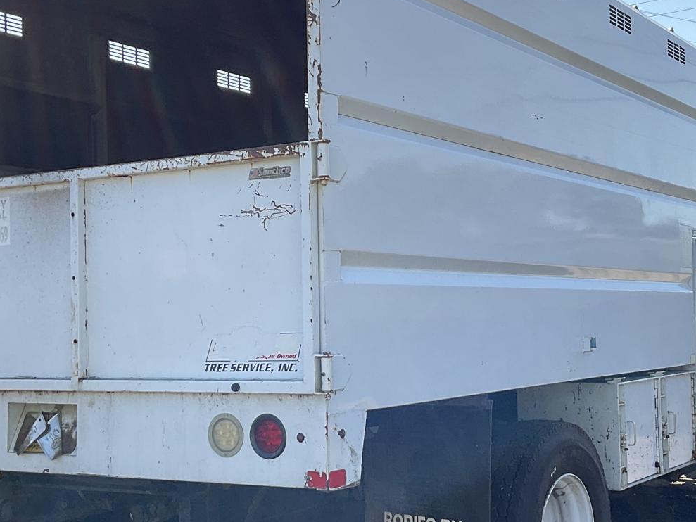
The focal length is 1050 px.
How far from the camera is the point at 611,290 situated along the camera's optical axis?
5.14m

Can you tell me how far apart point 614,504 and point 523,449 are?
354 cm

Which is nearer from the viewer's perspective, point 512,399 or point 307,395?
point 307,395

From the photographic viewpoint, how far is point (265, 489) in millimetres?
3827

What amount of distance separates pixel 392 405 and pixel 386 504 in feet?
2.29

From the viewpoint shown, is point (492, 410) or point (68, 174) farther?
point (492, 410)

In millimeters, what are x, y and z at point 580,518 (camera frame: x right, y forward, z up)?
(1082, 4787, -1199)

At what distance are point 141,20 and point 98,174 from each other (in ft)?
7.79

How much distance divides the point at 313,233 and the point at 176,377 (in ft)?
2.43

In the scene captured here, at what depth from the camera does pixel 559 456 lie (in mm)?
4467

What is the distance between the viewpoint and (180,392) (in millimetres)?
3557

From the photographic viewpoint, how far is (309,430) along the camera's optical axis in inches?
128

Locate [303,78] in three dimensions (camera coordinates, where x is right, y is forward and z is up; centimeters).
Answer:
(-29, 703, 121)

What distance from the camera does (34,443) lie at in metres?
3.95

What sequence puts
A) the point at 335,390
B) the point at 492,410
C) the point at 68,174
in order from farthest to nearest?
1. the point at 492,410
2. the point at 68,174
3. the point at 335,390

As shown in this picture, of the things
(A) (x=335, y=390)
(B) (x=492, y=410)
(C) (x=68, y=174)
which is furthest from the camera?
(B) (x=492, y=410)

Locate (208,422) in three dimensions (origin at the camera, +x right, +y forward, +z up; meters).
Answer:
(-0.46, 3.52, -0.54)

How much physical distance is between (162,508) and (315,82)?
166cm

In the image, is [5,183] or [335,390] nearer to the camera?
[335,390]

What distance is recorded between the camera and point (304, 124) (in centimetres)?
686

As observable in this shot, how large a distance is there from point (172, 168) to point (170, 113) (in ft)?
9.14

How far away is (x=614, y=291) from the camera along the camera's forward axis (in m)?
5.16

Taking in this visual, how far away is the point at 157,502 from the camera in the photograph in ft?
12.7
